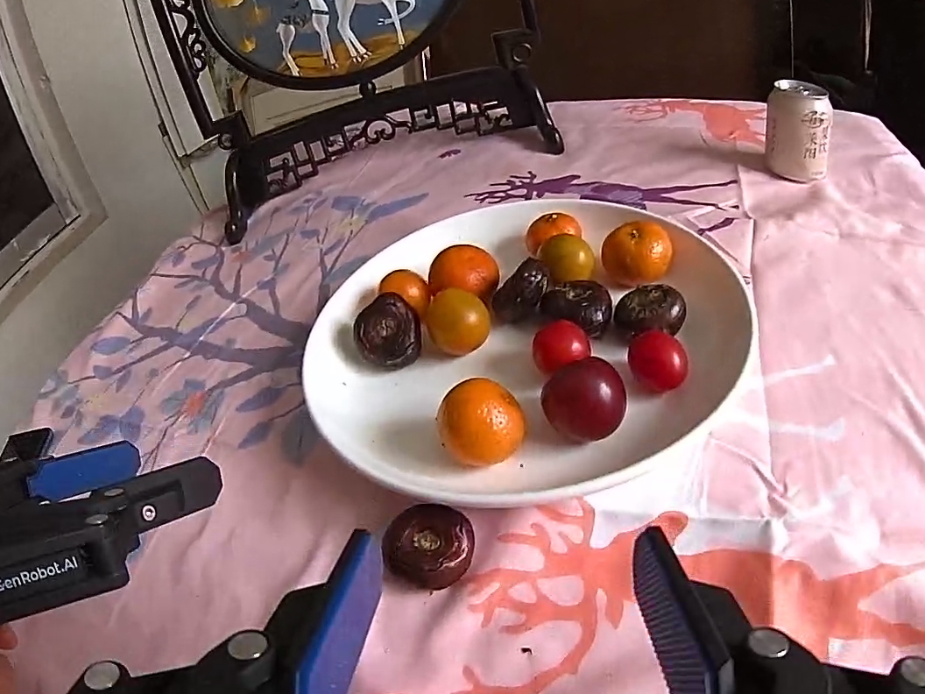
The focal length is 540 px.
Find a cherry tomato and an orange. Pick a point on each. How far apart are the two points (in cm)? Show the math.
Cherry tomato: pixel (560, 343), depth ≈ 27.3 cm
Orange: pixel (476, 418), depth ≈ 23.5 cm
Gap in the image plane ≈ 5.5 cm
Depth gap = 27.3 - 23.5 = 3.8 cm
Straight-line distance = sqrt(gap in the image plane^2 + depth gap^2) = sqrt(5.5^2 + 3.8^2) = 6.7 cm
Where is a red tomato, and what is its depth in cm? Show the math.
Position in the image: (657, 358)
Opposite edges: (648, 331), (668, 391)
Span in the image = sqrt((668 - 648)^2 + (391 - 331)^2) = 63 px
Physical span ≈ 3.1 cm
Distance = focal length * physical span / span in the image = 540 * 3.1 / 63 = 26.6 cm
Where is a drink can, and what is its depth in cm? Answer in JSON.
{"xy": [798, 109], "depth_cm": 37.5}
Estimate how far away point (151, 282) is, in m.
0.50
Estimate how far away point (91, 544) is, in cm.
10.4
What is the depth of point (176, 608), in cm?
23.0
